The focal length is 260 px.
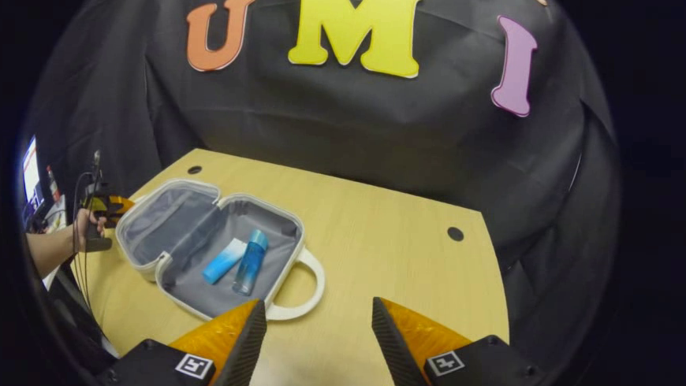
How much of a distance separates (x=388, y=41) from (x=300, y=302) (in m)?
0.72

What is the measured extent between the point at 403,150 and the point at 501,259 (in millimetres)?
677

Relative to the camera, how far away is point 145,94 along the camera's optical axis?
1.976ft

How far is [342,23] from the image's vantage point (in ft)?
1.81

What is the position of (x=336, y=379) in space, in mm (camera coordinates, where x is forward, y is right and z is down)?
(299, 0, 325)

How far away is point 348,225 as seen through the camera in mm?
619

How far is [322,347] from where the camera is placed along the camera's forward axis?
35.1 centimetres

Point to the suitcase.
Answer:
(160, 217)

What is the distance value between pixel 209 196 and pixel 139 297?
29.4 cm

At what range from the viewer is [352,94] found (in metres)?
0.67

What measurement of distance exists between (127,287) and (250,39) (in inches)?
31.21

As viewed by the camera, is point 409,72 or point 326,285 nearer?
point 326,285

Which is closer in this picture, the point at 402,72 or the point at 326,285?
the point at 326,285

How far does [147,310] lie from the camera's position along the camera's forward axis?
315 millimetres

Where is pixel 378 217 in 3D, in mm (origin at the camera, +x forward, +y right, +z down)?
(655, 91, 70)

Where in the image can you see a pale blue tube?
(224, 261)

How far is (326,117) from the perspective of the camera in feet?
2.39

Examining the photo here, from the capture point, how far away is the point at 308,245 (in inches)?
21.70
